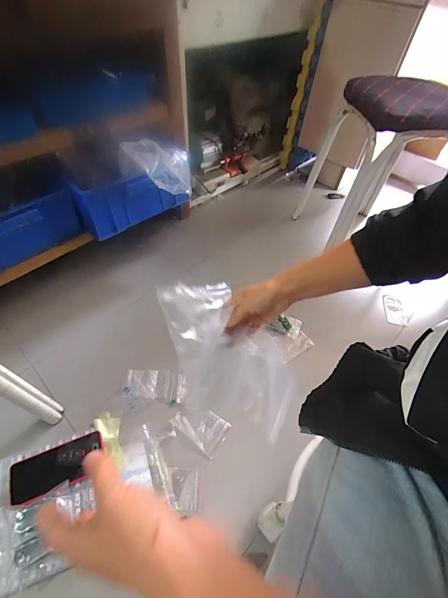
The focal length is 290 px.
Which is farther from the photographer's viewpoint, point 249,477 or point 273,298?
point 249,477

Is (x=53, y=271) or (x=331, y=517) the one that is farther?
(x=53, y=271)

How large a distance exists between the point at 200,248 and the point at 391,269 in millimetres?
855

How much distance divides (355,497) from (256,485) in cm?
39.1

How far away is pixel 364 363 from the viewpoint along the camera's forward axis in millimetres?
343

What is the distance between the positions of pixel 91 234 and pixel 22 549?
0.685 metres

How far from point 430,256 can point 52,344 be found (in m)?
0.876

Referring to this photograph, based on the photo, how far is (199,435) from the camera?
62.1 cm

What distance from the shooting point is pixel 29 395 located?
540 mm

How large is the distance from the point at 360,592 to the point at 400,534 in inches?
2.09

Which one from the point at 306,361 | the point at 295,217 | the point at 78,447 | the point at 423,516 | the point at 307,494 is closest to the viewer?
the point at 423,516

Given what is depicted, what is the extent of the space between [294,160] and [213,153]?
0.457 m

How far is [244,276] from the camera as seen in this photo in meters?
1.206

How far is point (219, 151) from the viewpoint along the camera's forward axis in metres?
1.122

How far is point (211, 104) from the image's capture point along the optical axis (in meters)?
1.134

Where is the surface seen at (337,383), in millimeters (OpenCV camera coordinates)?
(137, 102, 352)

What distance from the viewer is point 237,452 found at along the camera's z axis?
0.606 metres

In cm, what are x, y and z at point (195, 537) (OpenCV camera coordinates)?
(-1.6, 13.2, 16.2)

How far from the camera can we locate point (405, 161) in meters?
1.290

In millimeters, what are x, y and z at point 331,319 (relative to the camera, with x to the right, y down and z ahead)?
(300, 56, 820)

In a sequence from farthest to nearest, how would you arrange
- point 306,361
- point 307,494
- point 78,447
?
point 306,361 > point 78,447 > point 307,494

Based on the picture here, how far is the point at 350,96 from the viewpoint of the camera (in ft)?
2.393

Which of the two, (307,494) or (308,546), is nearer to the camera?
(308,546)
